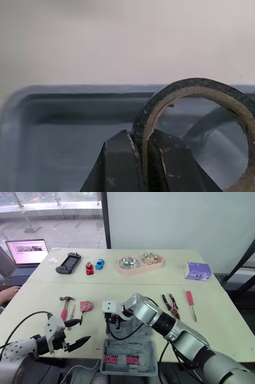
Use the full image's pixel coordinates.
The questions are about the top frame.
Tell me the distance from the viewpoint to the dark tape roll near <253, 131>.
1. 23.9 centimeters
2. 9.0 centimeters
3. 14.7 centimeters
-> 2. 9.0 centimeters
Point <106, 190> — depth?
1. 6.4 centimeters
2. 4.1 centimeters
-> 1. 6.4 centimeters
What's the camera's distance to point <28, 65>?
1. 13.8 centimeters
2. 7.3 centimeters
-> 1. 13.8 centimeters
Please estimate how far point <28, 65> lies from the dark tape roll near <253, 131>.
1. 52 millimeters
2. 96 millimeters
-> 2. 96 millimeters
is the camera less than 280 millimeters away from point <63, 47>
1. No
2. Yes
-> 2. Yes
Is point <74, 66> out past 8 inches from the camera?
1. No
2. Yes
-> 1. No
